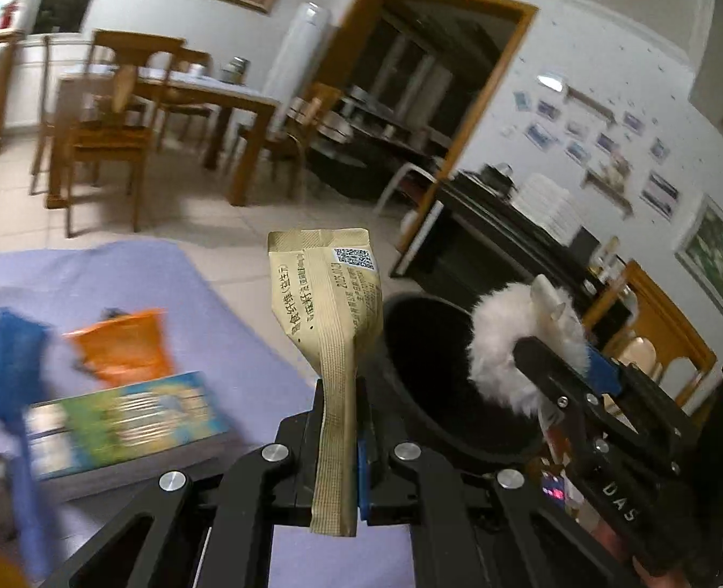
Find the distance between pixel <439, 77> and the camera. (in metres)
4.213
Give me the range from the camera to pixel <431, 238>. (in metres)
2.162
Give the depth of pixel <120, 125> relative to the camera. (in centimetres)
106.2
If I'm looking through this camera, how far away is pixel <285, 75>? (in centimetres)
273.1
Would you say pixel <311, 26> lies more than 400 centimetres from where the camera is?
No
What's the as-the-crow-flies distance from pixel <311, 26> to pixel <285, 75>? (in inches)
24.0
